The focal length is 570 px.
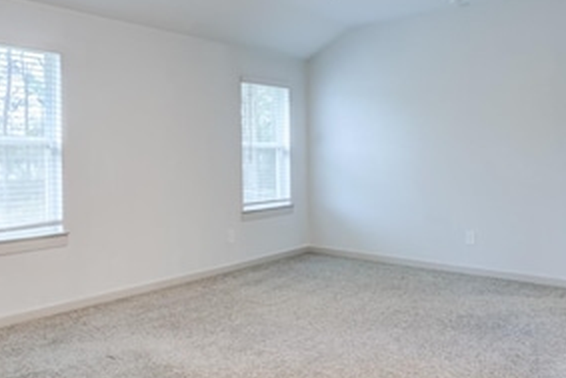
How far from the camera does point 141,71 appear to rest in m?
4.81

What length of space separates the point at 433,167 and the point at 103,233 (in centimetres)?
337

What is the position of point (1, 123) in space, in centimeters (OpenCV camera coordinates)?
(-203, -47, 382)

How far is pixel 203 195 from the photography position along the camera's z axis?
549cm

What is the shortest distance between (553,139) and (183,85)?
3359 mm

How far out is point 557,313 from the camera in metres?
4.59

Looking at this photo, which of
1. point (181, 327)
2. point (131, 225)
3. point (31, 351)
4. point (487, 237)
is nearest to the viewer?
point (31, 351)

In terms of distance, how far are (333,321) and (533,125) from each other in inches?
107

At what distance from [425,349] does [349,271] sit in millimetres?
2249

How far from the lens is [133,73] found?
4745 millimetres

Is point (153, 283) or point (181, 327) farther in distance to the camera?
point (153, 283)

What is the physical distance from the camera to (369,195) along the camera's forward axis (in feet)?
21.1

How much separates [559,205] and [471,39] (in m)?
1.73

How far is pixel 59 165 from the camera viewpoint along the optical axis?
165 inches

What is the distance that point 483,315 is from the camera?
4500 millimetres

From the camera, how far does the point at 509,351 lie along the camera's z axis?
3723mm

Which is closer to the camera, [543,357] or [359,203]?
[543,357]

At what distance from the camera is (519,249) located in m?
5.59

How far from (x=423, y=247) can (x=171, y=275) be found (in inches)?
104

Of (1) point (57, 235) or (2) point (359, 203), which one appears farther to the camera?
(2) point (359, 203)

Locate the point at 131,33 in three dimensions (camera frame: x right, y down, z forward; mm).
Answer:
(-1331, -1356, 4705)

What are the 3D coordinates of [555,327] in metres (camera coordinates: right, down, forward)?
(1.85, 0.94, 4.24)

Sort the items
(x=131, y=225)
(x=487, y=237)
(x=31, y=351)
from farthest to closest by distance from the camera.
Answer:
(x=487, y=237) > (x=131, y=225) > (x=31, y=351)
